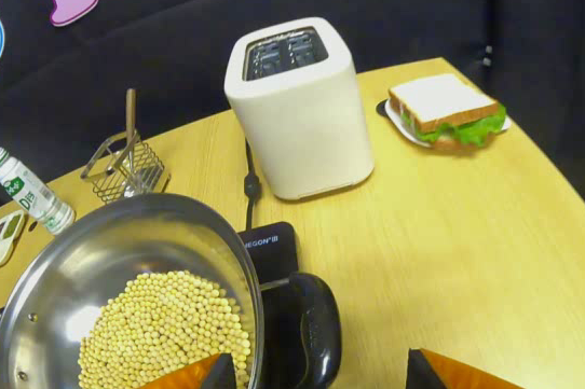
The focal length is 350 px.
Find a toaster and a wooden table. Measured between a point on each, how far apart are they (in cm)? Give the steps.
Toaster: pixel (301, 111), depth ≈ 29.5 cm
Wooden table: pixel (487, 265), depth ≈ 27.4 cm
Offset across the image ≈ 22.3 cm
Depth offset = 29.5 - 27.4 = 2.1 cm
Distance = √(offset across the image² + depth offset²) = √(22.3² + 2.1²) = 22.4 cm
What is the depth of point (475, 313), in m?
0.249
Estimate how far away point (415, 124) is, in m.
0.382
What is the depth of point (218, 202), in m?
0.439
